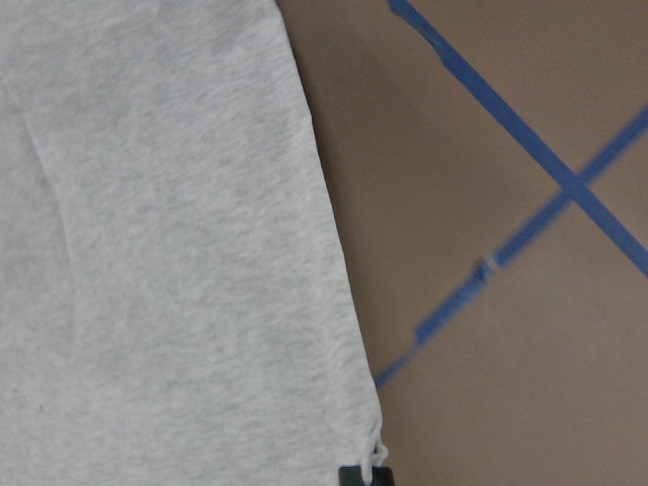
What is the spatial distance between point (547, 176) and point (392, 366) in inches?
5.35

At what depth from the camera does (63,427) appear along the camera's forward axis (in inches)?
10.23

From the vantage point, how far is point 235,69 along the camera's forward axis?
24.9 cm

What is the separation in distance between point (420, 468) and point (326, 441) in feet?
0.20

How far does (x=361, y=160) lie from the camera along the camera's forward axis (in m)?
0.26

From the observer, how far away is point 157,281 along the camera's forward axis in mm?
255

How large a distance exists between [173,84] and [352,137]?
3.91 inches

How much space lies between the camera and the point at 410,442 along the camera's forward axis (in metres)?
0.27

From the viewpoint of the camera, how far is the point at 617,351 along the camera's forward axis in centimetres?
26.7

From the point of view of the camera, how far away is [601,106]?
25.5cm

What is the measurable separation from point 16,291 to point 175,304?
8.7 centimetres

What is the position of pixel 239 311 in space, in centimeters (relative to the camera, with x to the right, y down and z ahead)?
(-4.7, 3.8, 25.7)

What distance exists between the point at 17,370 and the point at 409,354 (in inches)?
8.57

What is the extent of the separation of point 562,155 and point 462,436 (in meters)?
0.17

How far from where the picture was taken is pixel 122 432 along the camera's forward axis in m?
0.26

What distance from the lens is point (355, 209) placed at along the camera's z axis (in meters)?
0.26

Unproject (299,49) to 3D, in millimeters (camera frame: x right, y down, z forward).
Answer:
(-14, -103, 250)

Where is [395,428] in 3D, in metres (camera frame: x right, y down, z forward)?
(0.040, 0.107, 0.268)
